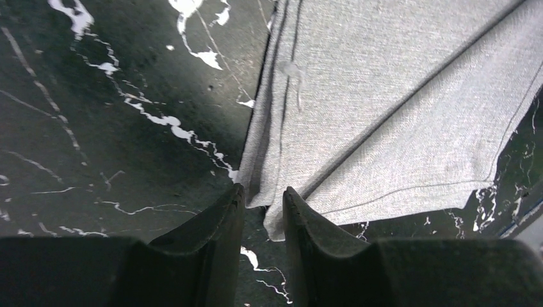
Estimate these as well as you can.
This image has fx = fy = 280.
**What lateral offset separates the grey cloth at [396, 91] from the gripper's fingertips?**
9.3 cm to the right

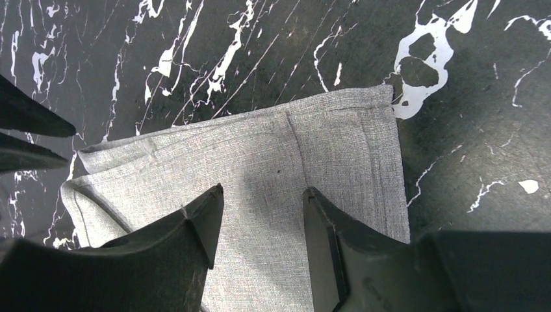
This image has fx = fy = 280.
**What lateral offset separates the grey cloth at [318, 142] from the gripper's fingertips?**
3.1 cm to the right

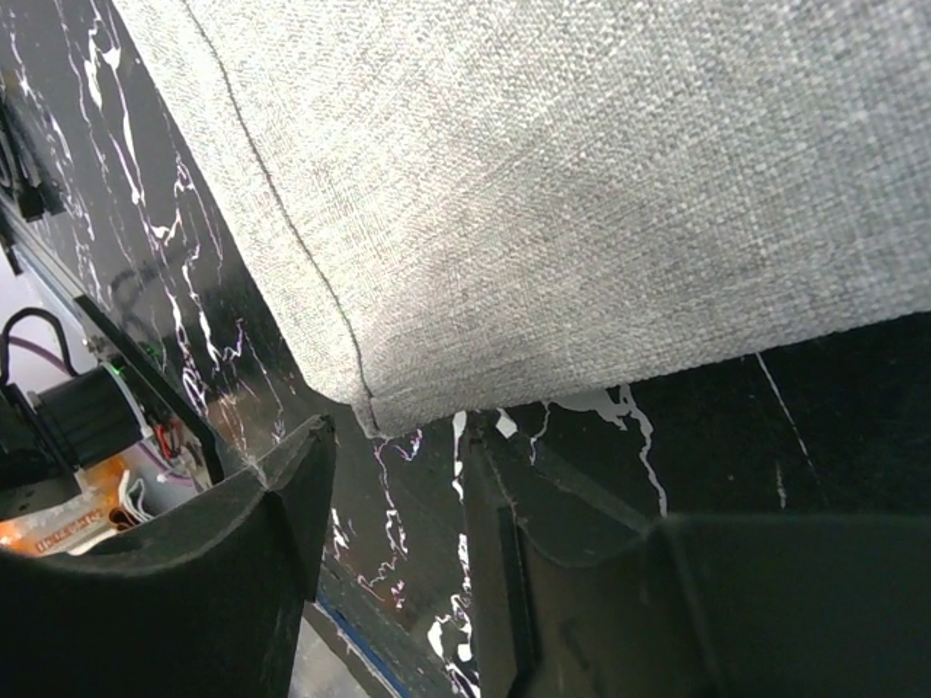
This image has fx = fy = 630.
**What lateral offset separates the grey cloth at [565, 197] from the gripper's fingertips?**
3.1 cm to the right

